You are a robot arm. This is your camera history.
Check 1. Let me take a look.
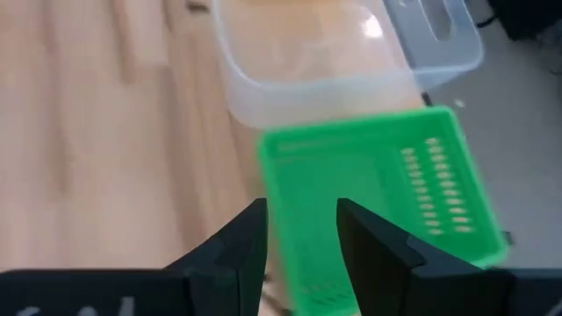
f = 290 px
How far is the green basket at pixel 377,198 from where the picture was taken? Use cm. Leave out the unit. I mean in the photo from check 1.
24.3

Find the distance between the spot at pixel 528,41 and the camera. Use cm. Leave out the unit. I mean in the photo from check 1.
198.7

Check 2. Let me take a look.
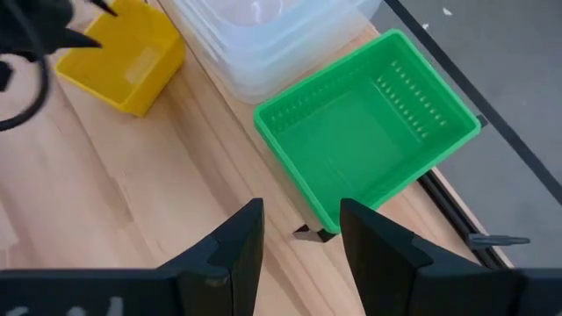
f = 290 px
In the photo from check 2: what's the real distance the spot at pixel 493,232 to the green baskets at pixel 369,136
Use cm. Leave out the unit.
138.2

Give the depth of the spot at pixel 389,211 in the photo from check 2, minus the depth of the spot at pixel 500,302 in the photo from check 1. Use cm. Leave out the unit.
39.7

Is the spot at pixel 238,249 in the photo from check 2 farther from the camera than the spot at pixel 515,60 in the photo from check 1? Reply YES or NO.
NO.

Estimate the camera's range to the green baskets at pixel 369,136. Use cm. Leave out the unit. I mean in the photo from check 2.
27.8

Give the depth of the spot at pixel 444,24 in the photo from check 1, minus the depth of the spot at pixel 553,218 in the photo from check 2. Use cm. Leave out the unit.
-108.4

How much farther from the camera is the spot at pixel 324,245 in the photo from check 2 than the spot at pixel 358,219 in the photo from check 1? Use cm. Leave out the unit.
32.9

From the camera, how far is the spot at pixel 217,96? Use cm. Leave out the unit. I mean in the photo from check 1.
40.6

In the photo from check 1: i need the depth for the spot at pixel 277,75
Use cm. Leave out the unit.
26.8

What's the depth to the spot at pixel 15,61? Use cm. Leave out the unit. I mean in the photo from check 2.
45.1

